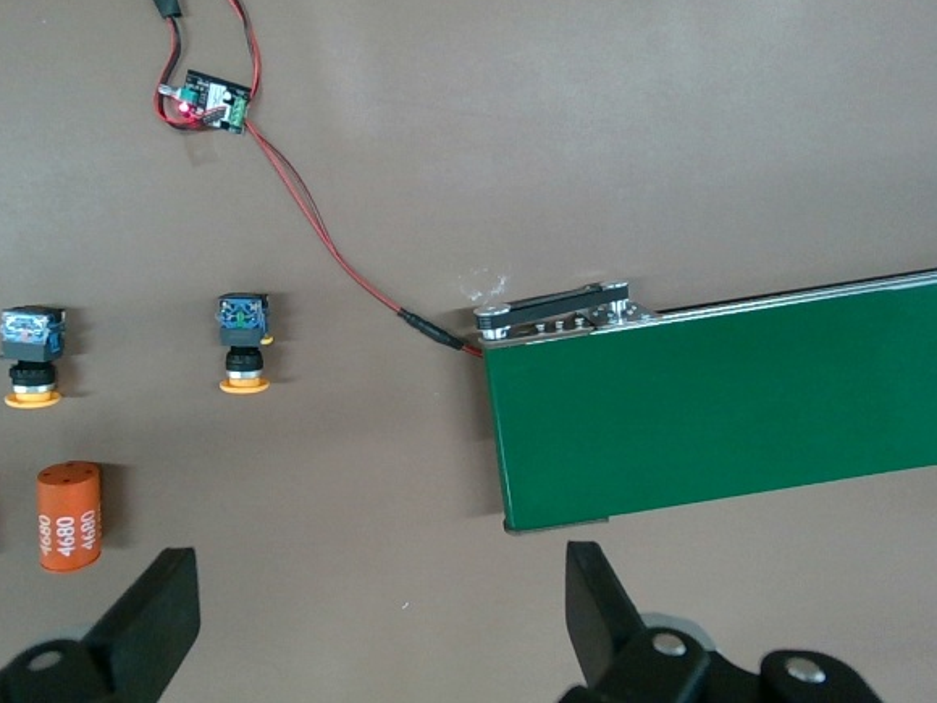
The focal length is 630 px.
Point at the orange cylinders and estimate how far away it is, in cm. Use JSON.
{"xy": [63, 514], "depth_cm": 50.3}
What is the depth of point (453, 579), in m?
0.573
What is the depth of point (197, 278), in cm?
50.7
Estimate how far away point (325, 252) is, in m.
0.506
